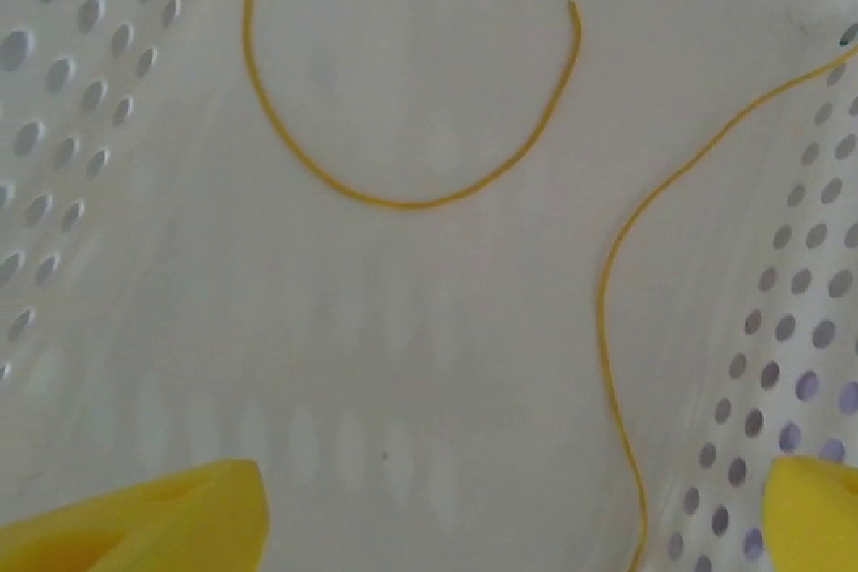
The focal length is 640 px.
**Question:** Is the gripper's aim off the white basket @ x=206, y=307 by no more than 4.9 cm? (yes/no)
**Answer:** no

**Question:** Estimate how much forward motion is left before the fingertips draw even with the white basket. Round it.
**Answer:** about 9 cm

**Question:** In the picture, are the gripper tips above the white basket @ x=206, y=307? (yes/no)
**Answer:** no

